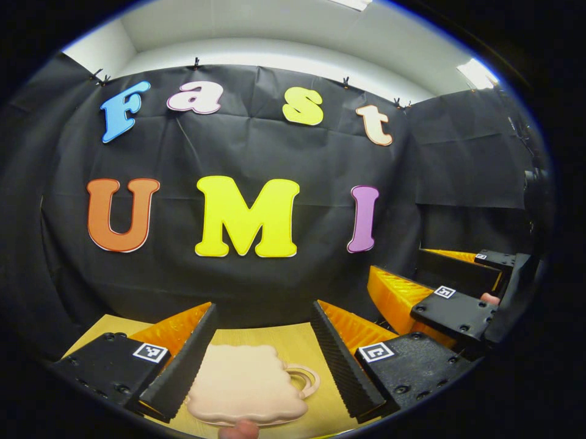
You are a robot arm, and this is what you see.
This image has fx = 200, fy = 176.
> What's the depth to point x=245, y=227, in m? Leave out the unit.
0.557
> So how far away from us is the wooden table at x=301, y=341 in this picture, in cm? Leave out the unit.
56.2
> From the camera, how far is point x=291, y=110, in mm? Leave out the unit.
619
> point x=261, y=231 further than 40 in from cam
no
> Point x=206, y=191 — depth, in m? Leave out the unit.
0.515
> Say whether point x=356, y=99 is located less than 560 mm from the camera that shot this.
no
